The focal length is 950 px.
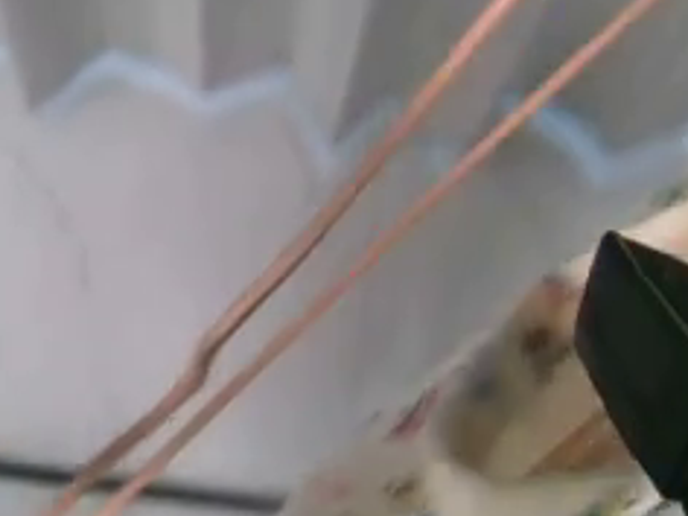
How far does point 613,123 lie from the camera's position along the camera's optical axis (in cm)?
133.7

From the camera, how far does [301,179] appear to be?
1302mm

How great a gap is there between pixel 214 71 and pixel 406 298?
0.399m

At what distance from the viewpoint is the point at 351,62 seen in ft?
3.786

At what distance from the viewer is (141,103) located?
4.296ft

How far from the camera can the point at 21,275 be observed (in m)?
1.192

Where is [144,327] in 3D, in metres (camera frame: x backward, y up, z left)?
(-1.192, -0.089, 0.257)

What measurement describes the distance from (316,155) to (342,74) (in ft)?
0.517

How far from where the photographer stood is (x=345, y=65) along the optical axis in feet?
3.825

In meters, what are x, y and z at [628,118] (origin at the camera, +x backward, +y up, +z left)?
(-1.312, 0.179, -0.355)

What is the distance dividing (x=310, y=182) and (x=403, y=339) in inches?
9.73

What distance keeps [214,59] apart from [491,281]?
465 millimetres

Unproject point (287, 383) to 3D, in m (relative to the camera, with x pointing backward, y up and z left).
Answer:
(-1.193, -0.156, 0.075)

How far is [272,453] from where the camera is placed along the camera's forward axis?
1155mm

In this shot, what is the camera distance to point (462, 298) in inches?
50.06

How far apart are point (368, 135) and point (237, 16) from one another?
0.244 meters

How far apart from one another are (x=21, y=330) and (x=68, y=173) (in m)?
0.232

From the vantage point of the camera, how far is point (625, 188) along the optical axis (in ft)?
4.490
